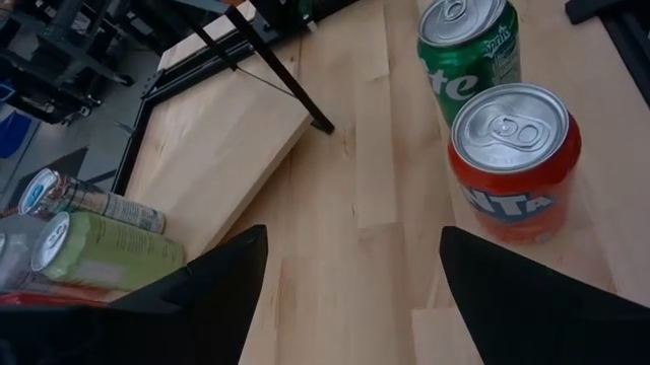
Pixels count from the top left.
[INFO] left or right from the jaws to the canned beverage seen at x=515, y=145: right
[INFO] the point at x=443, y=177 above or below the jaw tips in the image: above
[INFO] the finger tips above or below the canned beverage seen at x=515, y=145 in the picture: below
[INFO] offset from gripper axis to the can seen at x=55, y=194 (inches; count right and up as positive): [-11.2, -2.5]
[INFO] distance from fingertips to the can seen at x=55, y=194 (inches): 14.0
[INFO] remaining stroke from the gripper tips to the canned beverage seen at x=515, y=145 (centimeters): 6.3
